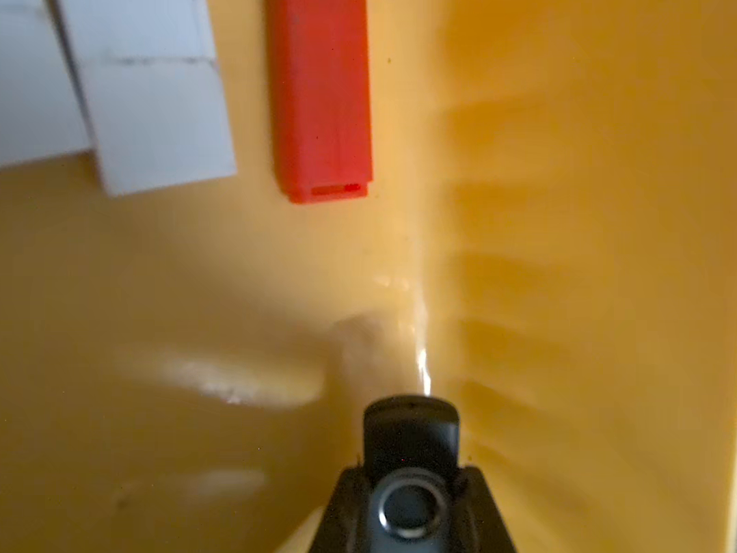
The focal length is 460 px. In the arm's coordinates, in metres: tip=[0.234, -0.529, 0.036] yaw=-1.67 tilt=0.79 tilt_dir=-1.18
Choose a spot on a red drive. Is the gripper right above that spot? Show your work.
Red drive: at (318, 22)
Where the gripper would land: (372, 449)
Offset right in the image ≈ -0.015 m
Offset up in the image ≈ 0.085 m
Image right, in the arm's axes = (cos(yaw), sin(yaw)) = (cos(-1.67), sin(-1.67)) = (-0.099, -0.995)
Image up, in the arm's axes = (-sin(yaw), cos(yaw)) = (0.995, -0.099)
Move = offset right * image right + offset up * image up = -0.015 * (-0.099, -0.995) + 0.085 * (0.995, -0.099) = (0.086, 0.007) m
New position = tip + move = (0.234, -0.529) + (0.086, 0.007) = (0.320, -0.522) m
Length of the move = sqrt(0.086^2 + 0.007^2) = 0.086 m
Lined up (within 0.02 m)? 0.086 >= 0.02, so no
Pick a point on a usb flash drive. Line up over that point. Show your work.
Usb flash drive: at (322, 63)
Where the gripper would land: (372, 449)
Offset right in the image ≈ -0.015 m
Offset up in the image ≈ 0.078 m
Image right, in the arm's axes = (cos(yaw), sin(yaw)) = (cos(-1.67), sin(-1.67)) = (-0.099, -0.995)
Image up, in the arm's axes = (-sin(yaw), cos(yaw)) = (0.995, -0.099)
Move = offset right * image right + offset up * image up = -0.015 * (-0.099, -0.995) + 0.078 * (0.995, -0.099) = (0.079, 0.007) m
New position = tip + move = (0.234, -0.529) + (0.079, 0.007) = (0.313, -0.522) m
Length of the move = sqrt(0.079^2 + 0.007^2) = 0.079 m
Lined up to begin with (within 0.02 m)? 0.079 >= 0.02, so no
